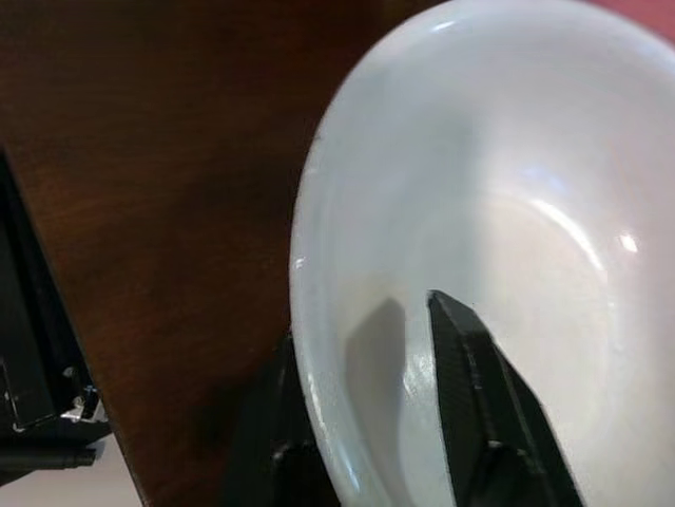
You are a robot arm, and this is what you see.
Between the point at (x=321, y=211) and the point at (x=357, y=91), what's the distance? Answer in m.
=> 0.029
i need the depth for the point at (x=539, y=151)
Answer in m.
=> 0.139
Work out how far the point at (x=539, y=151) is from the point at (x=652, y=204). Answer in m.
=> 0.040
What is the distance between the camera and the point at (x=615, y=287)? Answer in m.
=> 0.142
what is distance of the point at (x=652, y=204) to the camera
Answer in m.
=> 0.138
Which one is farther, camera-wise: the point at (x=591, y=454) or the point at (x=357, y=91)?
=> point at (x=591, y=454)
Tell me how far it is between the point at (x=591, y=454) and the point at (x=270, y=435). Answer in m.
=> 0.108
